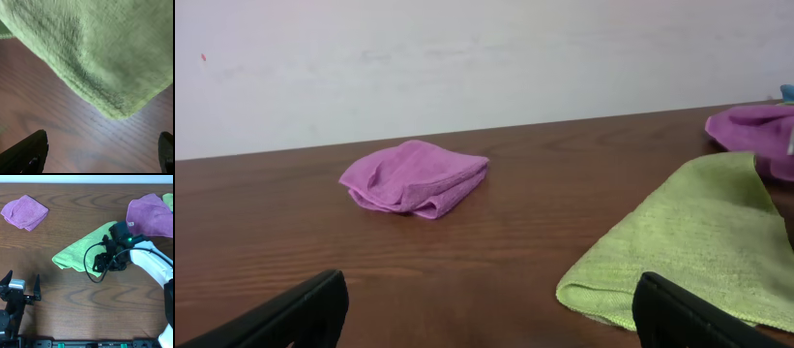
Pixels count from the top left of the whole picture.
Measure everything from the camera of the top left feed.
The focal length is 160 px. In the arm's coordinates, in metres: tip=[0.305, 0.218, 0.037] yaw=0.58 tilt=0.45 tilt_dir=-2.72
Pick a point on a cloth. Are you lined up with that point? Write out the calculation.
Cloth: at (108, 48)
Where the gripper would land: (124, 111)
Offset right in the picture ≈ -0.013 m
Offset up in the picture ≈ 0.051 m
Picture right, in the arm's axes = (cos(yaw), sin(yaw)) = (cos(0.58), sin(0.58)) = (0.836, 0.548)
Picture up, in the arm's axes = (-sin(yaw), cos(yaw)) = (-0.548, 0.836)
Move = offset right × picture right + offset up × picture up = -0.013 × (0.836, 0.548) + 0.051 × (-0.548, 0.836) = (-0.039, 0.036) m
New position = tip + move = (0.305, 0.218) + (-0.039, 0.036) = (0.266, 0.254) m
Distance to move = √((-0.039)² + 0.036²) = 0.053 m
Lined up (within 0.02 m)? 0.053 ≥ 0.02, so no
